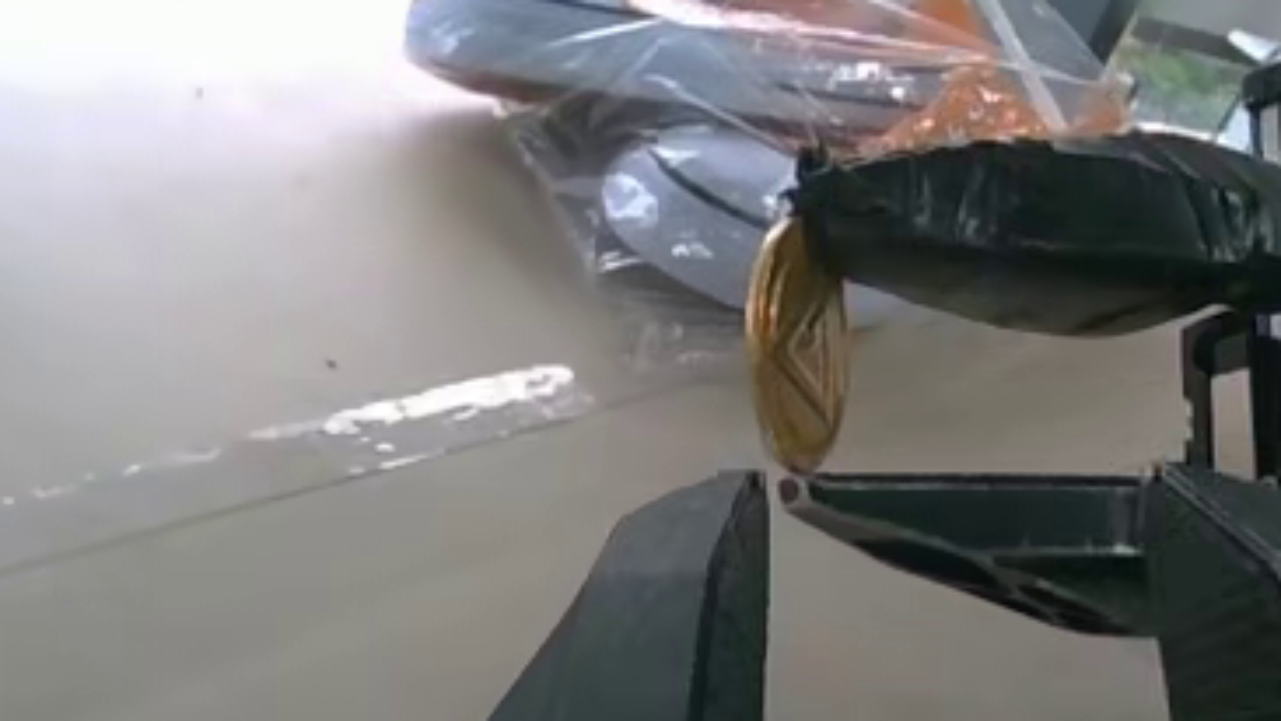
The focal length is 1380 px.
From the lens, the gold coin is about 0.14 metres away.
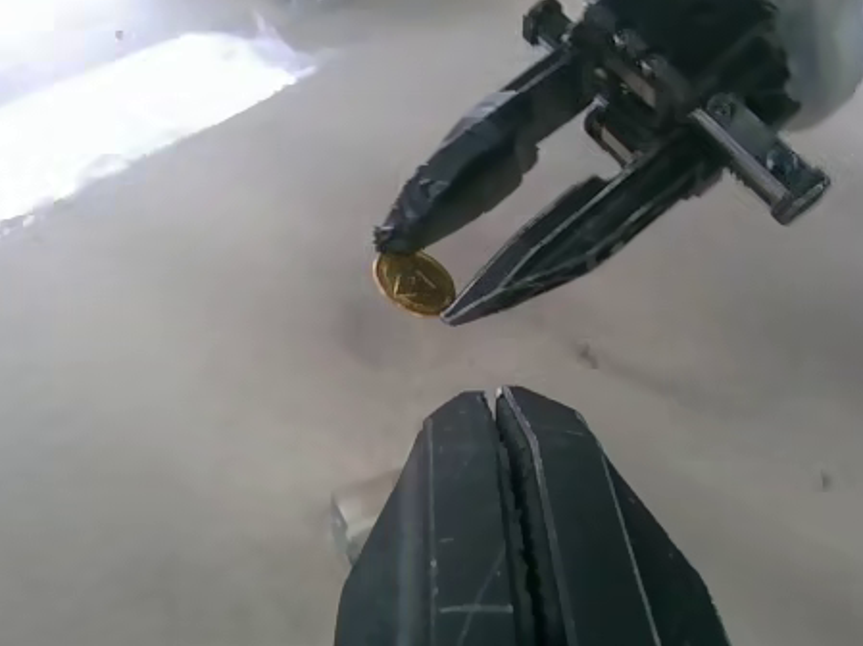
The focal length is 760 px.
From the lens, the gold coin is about 0.20 metres away.
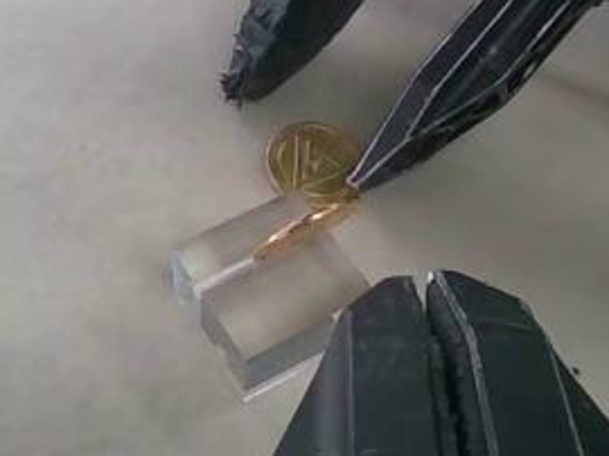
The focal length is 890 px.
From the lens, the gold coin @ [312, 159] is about 0.20 metres away.
